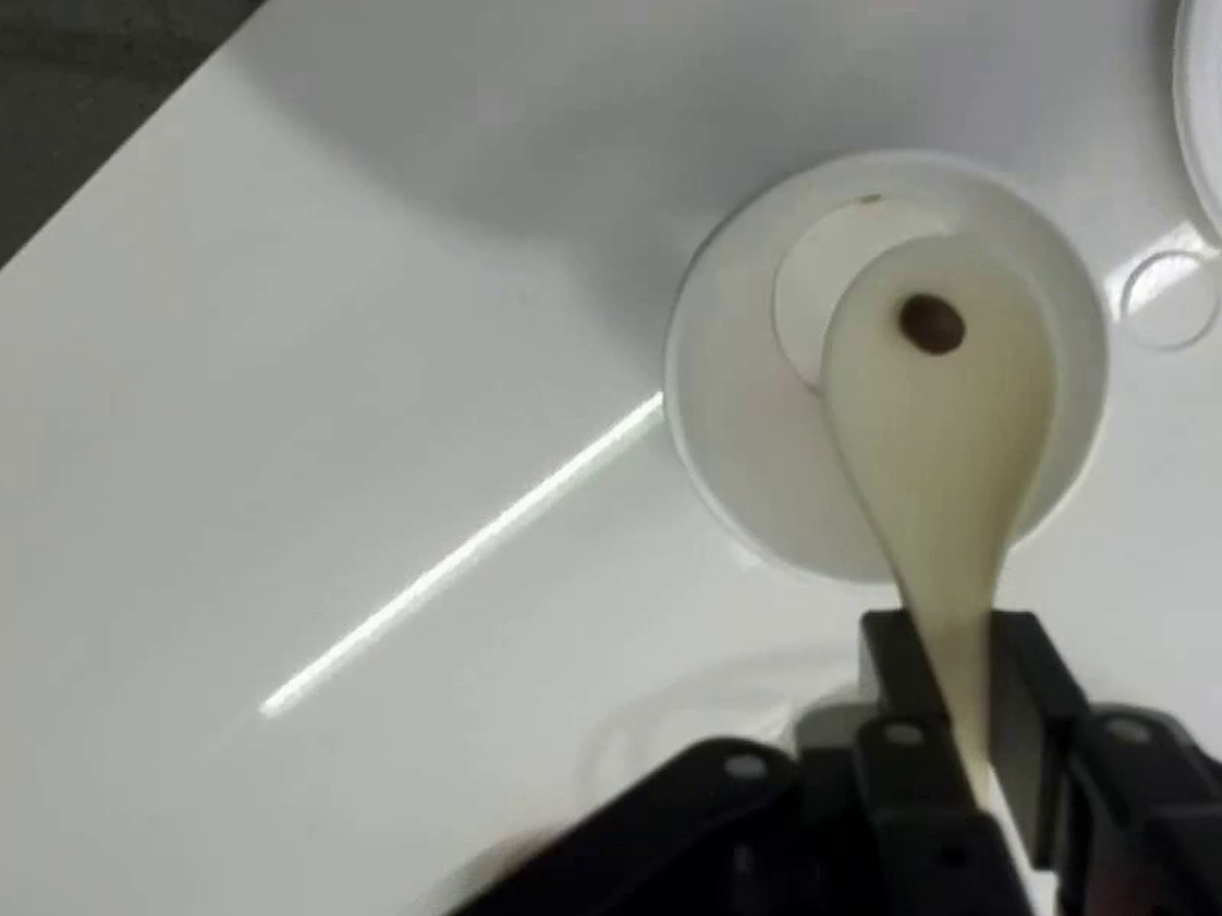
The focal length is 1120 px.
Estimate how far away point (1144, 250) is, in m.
0.314
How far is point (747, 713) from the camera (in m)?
0.383
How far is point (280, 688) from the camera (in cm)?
39.5
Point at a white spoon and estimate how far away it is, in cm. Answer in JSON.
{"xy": [942, 406], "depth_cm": 17.1}
